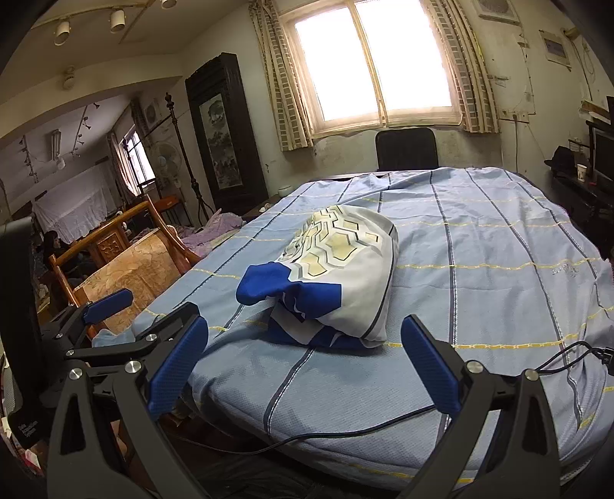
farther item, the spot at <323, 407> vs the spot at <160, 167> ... the spot at <160, 167>
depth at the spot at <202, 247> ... 156 cm
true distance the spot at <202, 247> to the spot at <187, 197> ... 122 cm
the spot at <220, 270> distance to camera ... 49 cm
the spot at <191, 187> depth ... 229 cm
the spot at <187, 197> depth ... 242 cm
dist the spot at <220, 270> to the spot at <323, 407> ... 38 cm
